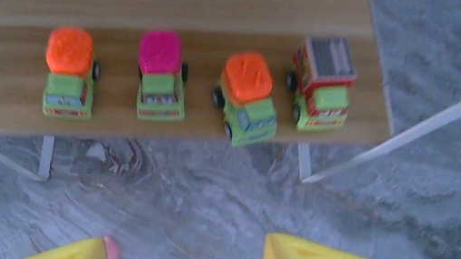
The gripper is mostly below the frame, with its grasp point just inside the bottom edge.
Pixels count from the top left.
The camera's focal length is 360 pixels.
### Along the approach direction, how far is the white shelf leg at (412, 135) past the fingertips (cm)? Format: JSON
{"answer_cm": 11.1}

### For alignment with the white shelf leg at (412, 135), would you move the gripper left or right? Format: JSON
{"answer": "right"}

